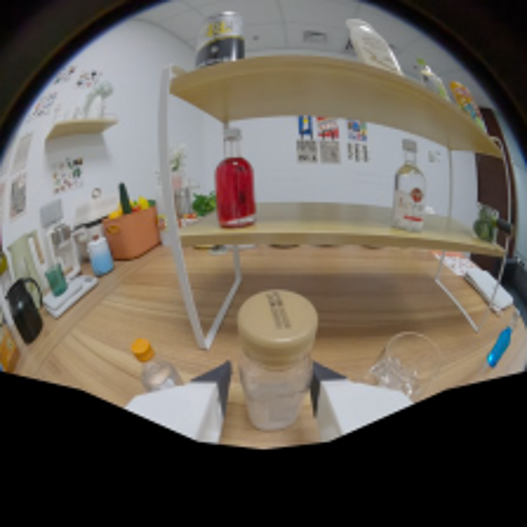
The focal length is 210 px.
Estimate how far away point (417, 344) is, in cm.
14.8
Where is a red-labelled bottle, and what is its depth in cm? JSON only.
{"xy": [234, 177], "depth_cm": 17.4}
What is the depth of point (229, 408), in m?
0.175
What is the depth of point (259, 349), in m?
0.086
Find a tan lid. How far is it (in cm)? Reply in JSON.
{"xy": [276, 328], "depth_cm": 9.0}
